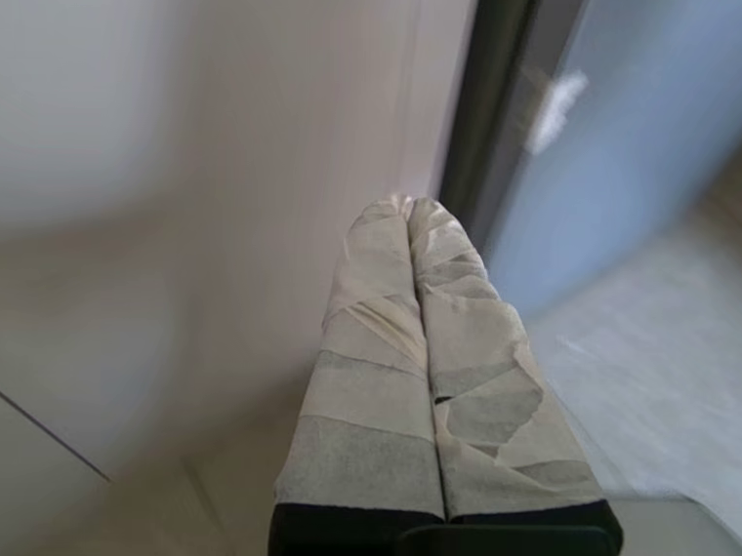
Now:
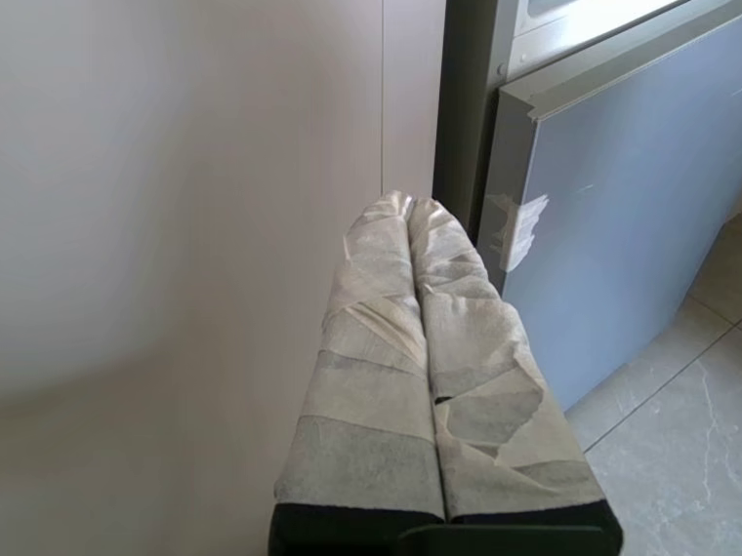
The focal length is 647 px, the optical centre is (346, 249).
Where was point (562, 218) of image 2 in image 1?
[597, 101]
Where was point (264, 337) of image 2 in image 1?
[275, 200]
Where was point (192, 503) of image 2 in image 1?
[195, 353]
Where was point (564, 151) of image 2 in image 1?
[613, 27]
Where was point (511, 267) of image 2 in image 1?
[536, 149]
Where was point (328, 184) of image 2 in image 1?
[355, 42]
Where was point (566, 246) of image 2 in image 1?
[595, 131]
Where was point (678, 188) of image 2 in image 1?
[720, 79]
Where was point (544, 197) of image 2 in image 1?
[581, 76]
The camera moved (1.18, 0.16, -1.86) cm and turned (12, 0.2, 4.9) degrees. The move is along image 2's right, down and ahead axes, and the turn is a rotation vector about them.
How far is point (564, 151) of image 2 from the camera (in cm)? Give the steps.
Match in image 1: (613, 27)
Lens distortion: small
Without the rotation = (613, 27) rotated by (-12, -0.2, -4.9) degrees = (584, 150)
Parallax in x = 584 - 564 = 20 px
Pixels from centre = 584 - 346 = 238 px
Depth = (focal length × move right - pixels from centre × move ahead) / parallax = (647 × 1.18 - 238 × (-1.86)) / 20 = (763.46 - (-442.68)) / 20 = 1206.14 / 20 = 60.3 cm
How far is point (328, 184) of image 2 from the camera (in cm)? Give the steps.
Match in image 1: (355, 42)
Lens distortion: small
Without the rotation = (355, 42) rotated by (-12, -0.2, -4.9) degrees = (341, 184)
Parallax in x = 341 - 328 = 13 px
Pixels from centre = 341 - 346 = -5 px
Depth = (focal length × move right - pixels from centre × move ahead) / parallax = (647 × 1.18 - (-5) × (-1.86)) / 13 = (763.46 - 9.3) / 13 = 754.16 / 13 = 58.0 cm
